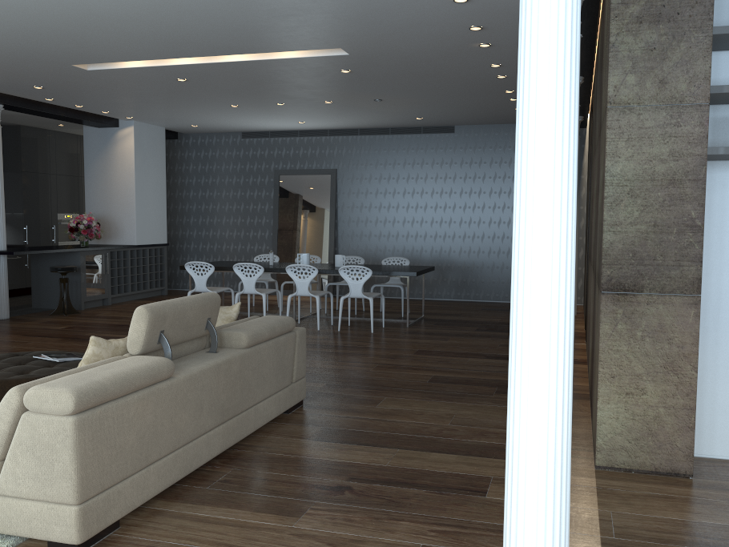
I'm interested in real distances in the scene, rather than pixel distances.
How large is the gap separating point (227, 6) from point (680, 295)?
3833 millimetres

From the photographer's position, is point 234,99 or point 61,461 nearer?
point 61,461

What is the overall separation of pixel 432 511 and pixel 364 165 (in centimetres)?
971

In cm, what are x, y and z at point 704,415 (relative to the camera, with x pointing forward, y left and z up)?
(416, -201, -84)

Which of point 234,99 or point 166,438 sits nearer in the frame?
point 166,438

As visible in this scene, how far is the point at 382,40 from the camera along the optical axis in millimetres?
6394

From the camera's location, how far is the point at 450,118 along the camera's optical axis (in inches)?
442

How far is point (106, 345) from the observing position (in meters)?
3.65

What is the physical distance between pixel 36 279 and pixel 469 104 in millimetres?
7019

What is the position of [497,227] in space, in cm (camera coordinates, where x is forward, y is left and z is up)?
(1202, -225, 77)

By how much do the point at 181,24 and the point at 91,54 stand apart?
1607 millimetres

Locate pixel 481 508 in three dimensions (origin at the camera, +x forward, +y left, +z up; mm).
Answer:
(3423, -568, -1140)

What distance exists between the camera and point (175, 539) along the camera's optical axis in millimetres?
3094

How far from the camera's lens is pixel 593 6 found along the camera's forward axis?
4.96m

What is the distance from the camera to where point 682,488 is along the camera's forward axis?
145 inches

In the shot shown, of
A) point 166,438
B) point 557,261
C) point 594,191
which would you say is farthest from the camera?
point 594,191

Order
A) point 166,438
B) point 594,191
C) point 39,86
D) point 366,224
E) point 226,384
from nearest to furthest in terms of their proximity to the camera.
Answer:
point 166,438, point 226,384, point 594,191, point 39,86, point 366,224

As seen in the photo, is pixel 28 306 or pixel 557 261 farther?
pixel 28 306

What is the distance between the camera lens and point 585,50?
6.25 meters

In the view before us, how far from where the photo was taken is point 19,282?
41.0ft

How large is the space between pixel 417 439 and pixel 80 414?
2.23 metres

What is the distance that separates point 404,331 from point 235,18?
4.46 m

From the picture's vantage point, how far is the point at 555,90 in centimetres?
185
